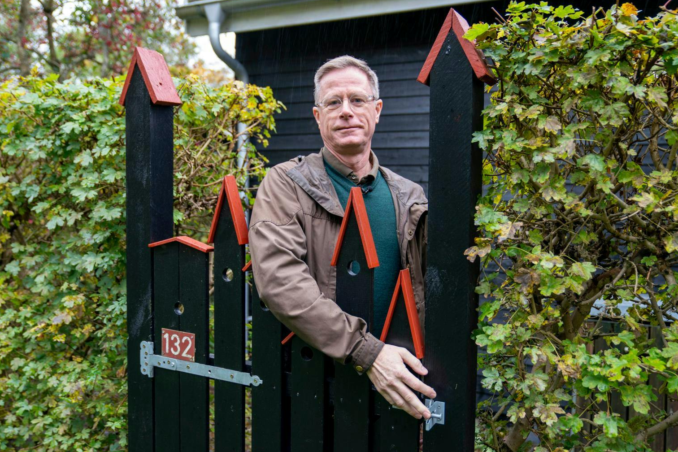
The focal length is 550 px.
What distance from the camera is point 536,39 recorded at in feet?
4.22

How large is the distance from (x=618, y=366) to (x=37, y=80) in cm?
297

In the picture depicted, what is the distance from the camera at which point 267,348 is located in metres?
1.83

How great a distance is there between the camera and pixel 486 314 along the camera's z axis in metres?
1.40

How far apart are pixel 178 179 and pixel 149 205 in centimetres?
81

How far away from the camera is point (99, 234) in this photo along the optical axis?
2.71 meters

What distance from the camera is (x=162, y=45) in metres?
14.4

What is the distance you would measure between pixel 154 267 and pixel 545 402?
1519 mm

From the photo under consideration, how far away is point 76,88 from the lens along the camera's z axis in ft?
9.05

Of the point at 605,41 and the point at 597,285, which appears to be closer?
the point at 605,41

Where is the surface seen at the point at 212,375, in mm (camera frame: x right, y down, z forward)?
(-459, 540, 1975)

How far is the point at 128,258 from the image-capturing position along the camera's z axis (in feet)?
7.48

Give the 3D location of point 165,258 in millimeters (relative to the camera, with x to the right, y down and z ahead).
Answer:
(-680, 129, 2133)

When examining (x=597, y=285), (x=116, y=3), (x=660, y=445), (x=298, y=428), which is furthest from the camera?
(x=116, y=3)

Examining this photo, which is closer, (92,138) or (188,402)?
(188,402)

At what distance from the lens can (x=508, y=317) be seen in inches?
55.8

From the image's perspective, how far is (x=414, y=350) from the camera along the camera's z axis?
62.3 inches

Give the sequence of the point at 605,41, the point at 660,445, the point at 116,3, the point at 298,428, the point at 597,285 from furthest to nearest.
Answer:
the point at 116,3 → the point at 660,445 → the point at 298,428 → the point at 597,285 → the point at 605,41

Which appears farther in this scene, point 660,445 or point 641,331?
point 660,445

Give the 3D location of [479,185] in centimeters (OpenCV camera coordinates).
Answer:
(38, -11, 149)

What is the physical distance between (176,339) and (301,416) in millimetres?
625

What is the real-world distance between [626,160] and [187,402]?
5.51ft

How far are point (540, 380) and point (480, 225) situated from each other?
15.9 inches
